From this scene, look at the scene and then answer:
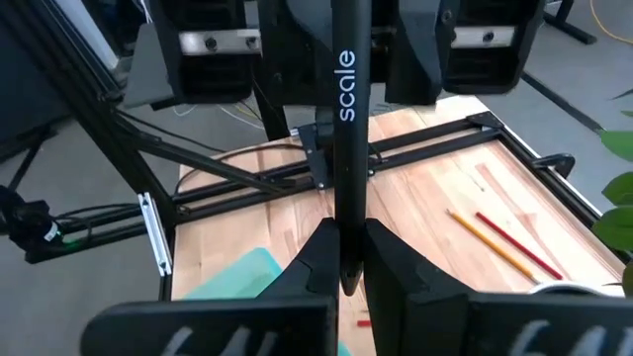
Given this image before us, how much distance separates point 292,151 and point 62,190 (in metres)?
2.126

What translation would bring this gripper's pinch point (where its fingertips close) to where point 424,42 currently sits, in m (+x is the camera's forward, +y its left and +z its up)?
(0.013, -0.029, 0.071)

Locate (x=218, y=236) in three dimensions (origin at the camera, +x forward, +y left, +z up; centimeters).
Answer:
(62.8, 20.5, -11.4)

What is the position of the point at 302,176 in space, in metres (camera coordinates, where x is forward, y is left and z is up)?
(0.698, 0.044, 0.005)

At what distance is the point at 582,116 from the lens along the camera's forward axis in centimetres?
205.3

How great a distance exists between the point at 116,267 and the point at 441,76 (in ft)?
6.414

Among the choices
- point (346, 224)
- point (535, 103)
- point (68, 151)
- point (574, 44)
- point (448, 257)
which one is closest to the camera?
point (346, 224)

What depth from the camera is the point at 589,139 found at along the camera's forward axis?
191.1 cm

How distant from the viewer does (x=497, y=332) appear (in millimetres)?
39

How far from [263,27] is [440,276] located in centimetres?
13.0

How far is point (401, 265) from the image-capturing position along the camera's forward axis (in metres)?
0.074

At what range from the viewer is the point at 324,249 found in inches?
3.15

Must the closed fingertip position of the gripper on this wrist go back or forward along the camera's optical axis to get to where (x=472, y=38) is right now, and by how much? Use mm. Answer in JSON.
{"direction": "forward", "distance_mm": 32}

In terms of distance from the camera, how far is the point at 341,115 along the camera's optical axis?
0.299 ft

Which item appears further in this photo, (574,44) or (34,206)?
(574,44)

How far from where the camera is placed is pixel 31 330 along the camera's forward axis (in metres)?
1.461

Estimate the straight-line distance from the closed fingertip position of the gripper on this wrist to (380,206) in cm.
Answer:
53.7

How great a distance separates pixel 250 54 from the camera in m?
0.151

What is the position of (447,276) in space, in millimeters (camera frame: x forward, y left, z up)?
(68, -27, -21)

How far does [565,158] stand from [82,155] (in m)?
2.830

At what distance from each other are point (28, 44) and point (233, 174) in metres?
0.328

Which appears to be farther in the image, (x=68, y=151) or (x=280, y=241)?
(x=68, y=151)

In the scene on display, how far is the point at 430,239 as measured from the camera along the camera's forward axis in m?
0.572

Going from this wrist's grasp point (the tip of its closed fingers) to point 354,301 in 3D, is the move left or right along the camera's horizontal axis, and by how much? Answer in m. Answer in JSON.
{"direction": "right", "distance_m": 0.041}

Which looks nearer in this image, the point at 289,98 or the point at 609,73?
the point at 289,98

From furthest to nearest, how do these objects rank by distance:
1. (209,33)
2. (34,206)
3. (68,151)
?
(68,151) → (34,206) → (209,33)

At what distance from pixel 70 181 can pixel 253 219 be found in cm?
217.8
